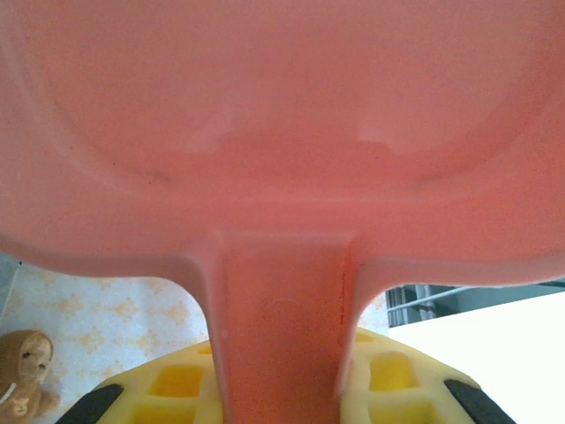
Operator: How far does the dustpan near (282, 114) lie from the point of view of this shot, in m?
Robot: Roughly 0.079 metres from the viewpoint.
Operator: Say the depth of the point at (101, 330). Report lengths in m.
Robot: Its depth is about 0.798 metres.
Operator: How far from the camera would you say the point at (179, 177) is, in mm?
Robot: I'd say 82 millimetres.
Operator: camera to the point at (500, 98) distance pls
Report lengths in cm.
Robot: Close to 7.5 centimetres.
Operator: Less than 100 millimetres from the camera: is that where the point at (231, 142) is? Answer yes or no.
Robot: Yes
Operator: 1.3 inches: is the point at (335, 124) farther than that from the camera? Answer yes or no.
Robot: Yes
